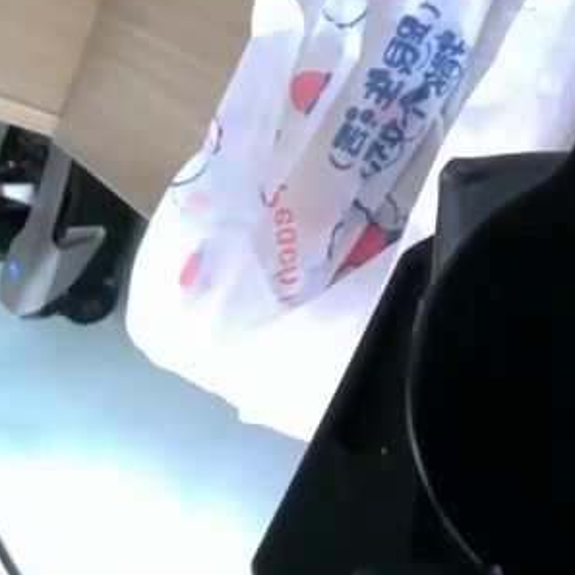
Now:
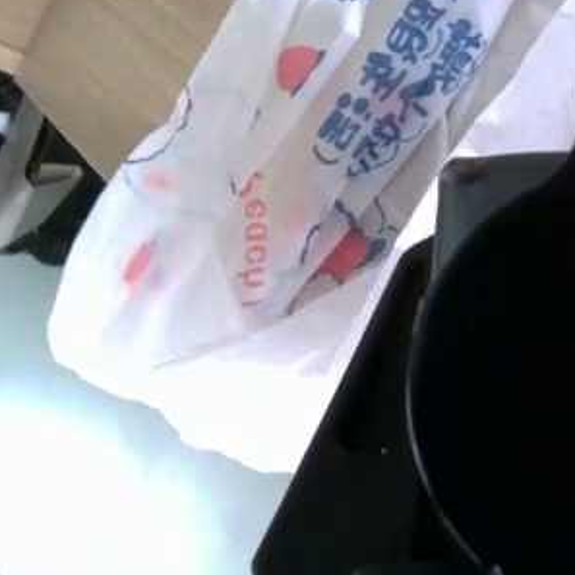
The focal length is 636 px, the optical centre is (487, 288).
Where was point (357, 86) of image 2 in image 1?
[361, 100]
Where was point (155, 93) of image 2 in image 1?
[183, 134]
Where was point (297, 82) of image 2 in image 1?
[309, 103]
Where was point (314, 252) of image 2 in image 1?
[339, 246]
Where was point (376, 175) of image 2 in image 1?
[386, 173]
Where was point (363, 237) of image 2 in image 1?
[380, 228]
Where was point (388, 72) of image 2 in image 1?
[387, 85]
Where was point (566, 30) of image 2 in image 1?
[528, 24]
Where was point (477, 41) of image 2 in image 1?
[461, 48]
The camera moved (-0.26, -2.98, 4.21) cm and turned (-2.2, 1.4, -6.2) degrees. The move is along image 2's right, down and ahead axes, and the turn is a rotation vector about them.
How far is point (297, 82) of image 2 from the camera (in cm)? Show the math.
Same point in image 1: (309, 103)
Lens distortion: small
Without the rotation = (309, 103) rotated by (2.2, -1.4, 6.2) degrees = (313, 55)
Disparity in y = 55 − 82 = -27 px
Pixels from centre = 55 − 288 = -233 px
Depth = (focal length × move down − pixels from centre × move ahead) / disparity = (636 × (-2.98) − (-233) × 4.21) / (-27) = (-1895.28 − (-980.93)) / (-27) = -914.35 / (-27) = 33.9 cm
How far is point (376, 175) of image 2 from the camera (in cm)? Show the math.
Same point in image 1: (386, 173)
Lens distortion: small
Without the rotation = (386, 173) rotated by (2.2, -1.4, 6.2) degrees = (384, 136)
Disparity in y = 136 − 175 = -39 px
Pixels from centre = 136 − 288 = -152 px
Depth = (focal length × move down − pixels from centre × move ahead) / disparity = (636 × (-2.98) − (-152) × 4.21) / (-39) = (-1895.28 − (-639.92)) / (-39) = -1255.36 / (-39) = 32.2 cm
